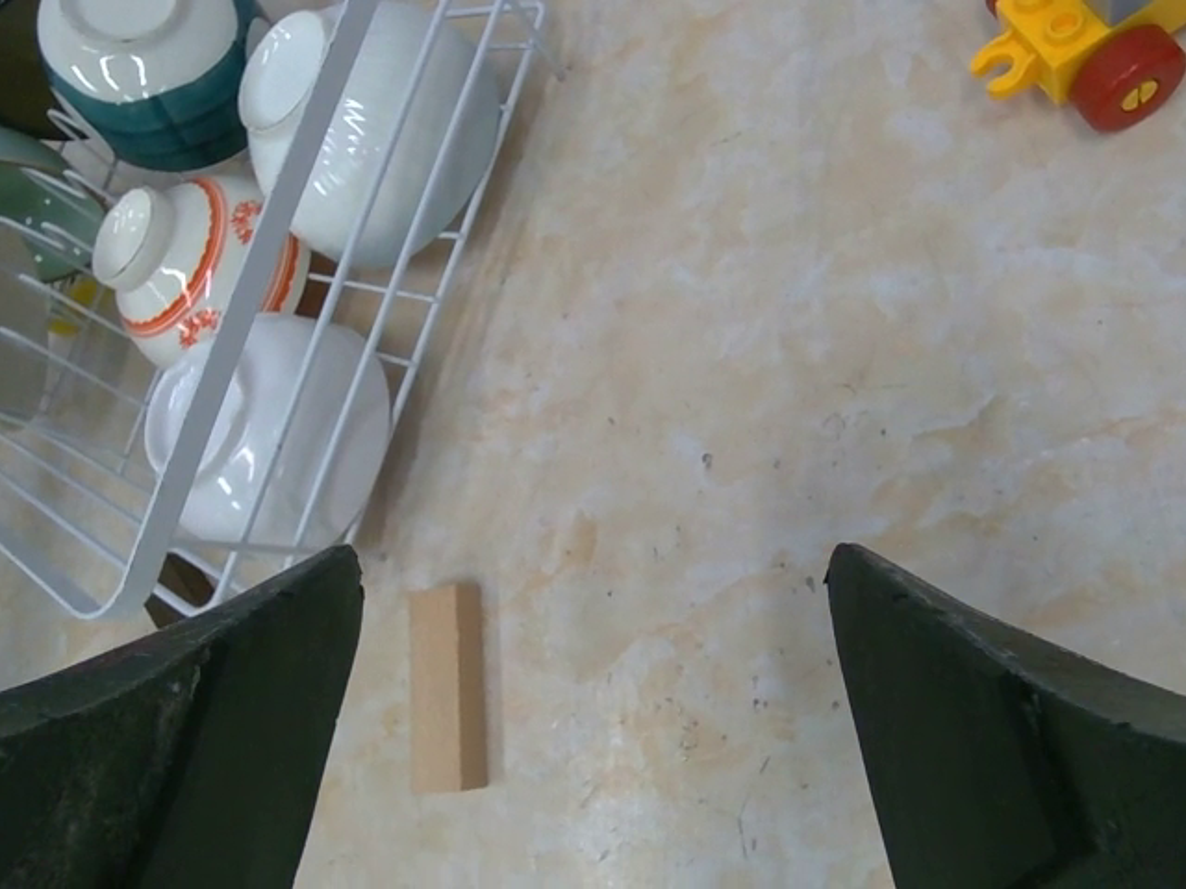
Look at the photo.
[INFO] the wooden block at (443, 610) tip-to-tip length: 7.4 centimetres.
[INFO] grip width for the wooden block at (443, 610): 2.8 centimetres.
[INFO] closer to viewer the red-and-yellow toy at (1092, 50) vs the wooden block at (443, 610): The red-and-yellow toy.
[INFO] the wooden block at (443, 610) → the red-and-yellow toy at (1092, 50) length: 27.9 centimetres.
